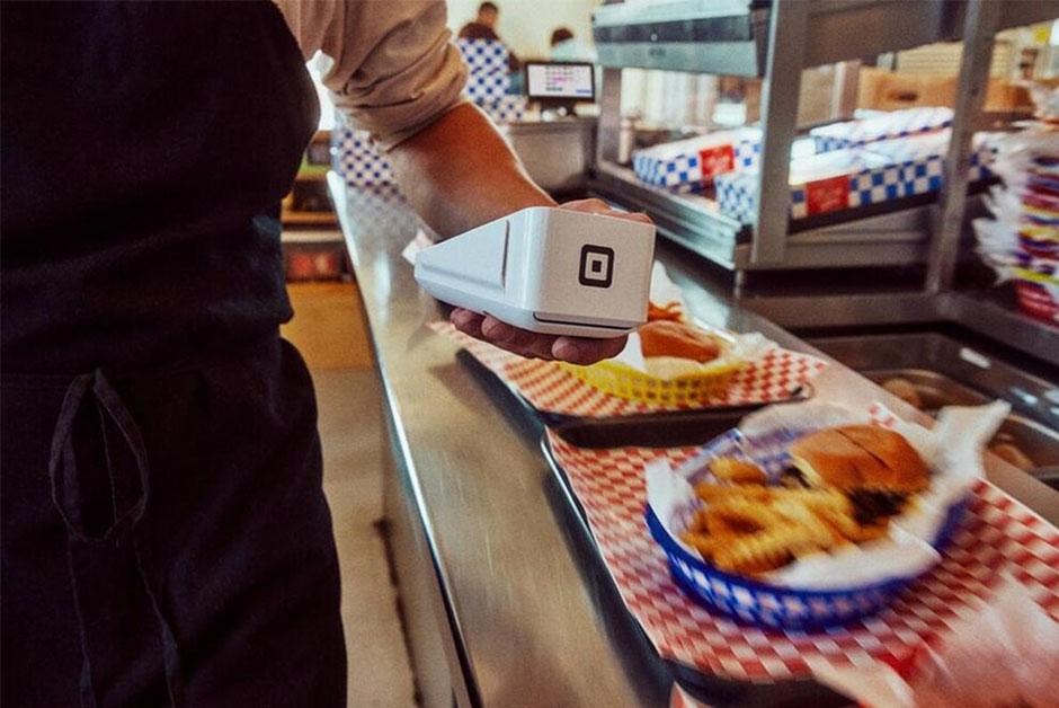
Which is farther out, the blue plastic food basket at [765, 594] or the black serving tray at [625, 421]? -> The black serving tray sits farther back.
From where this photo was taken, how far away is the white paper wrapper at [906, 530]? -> Depth: 98.2 cm.
